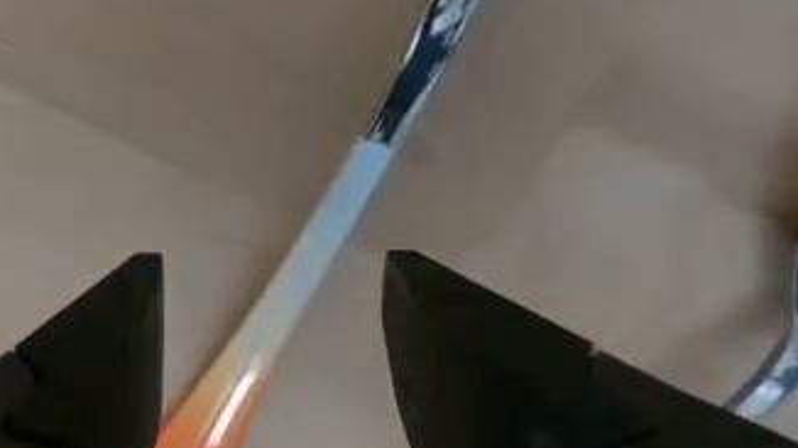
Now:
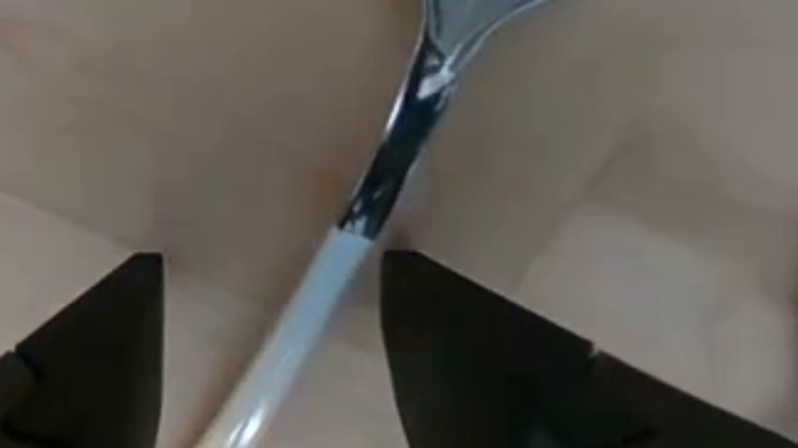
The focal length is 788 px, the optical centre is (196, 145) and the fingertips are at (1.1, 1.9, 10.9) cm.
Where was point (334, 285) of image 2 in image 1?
[356, 197]
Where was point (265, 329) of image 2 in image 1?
[287, 245]
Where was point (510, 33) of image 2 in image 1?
out of view
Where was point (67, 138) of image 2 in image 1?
[110, 57]
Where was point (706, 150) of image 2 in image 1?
[687, 74]
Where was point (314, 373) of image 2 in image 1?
[334, 282]
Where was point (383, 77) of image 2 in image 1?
[404, 2]
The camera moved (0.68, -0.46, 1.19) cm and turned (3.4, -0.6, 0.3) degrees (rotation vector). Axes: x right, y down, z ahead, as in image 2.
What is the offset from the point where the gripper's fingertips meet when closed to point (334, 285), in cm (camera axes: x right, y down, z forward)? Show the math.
Same point in image 1: (356, 197)
Lens distortion: small
With the camera's turn undone = (356, 197) rotated by (-3.4, 0.6, -0.3) degrees = (366, 244)
Disparity in y = 244 - 285 = -41 px
Pixels from centre = 244 - 145 = 99 px
Depth = (focal length × move down - pixels from centre × move ahead) / disparity = (788 × (-0.46) - 99 × 1.19) / (-41) = (-362.48 - 117.81) / (-41) = -480.29 / (-41) = 11.7 cm
Right of the camera = (x - centre x) × depth / focal length = (334 - 196) × 11.7 / 788 = 2.0 cm
Down from the camera = (y - centre y) × depth / focal length = (285 - 145) × 11.7 / 788 = 2.1 cm
Offset = (right, down, depth) - fingertips = (2.0, 2.1, 11.7) - (1.1, 1.9, 10.9) = (0.9, 0.2, 0.8) cm
Is that point where the fingertips would close? maybe
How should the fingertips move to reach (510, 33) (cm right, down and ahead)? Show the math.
Same point in image 1: out of view, so can't triangulate
Estimated depth ≈ 9.5 cm
Right of the camera = (x - centre x) × depth / focal length = (510 - 196) × 9.5 / 788 = 3.8 cm
Down from the camera = (y - centre y) × depth / focal length = (33 - 145) × 9.5 / 788 = -1.4 cm
Offset = (right, down, depth) - fingertips = (3.8, -1.4, 9.5) - (1.1, 1.9, 10.9) = (2.7, -3.3, -1.4) cm
Is that point where the fingertips would close? no
